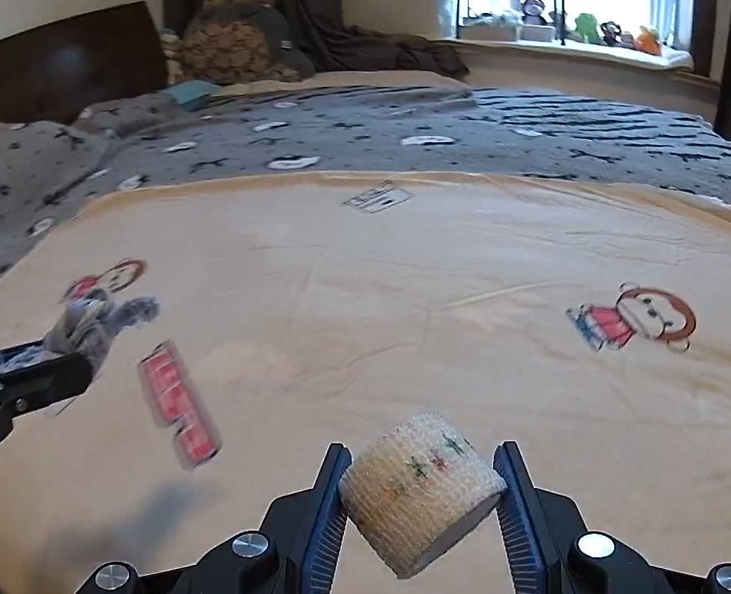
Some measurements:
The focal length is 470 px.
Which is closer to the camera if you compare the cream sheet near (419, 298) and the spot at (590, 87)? I'd say the cream sheet near (419, 298).
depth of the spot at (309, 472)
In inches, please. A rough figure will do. It's 11 inches away.
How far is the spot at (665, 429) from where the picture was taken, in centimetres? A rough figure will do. Depth: 25 centimetres.
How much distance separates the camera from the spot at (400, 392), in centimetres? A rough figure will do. I'd estimate 32 centimetres.
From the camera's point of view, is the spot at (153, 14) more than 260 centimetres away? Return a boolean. false
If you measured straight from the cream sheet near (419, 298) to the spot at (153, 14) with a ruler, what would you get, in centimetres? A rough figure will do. roughly 194 centimetres
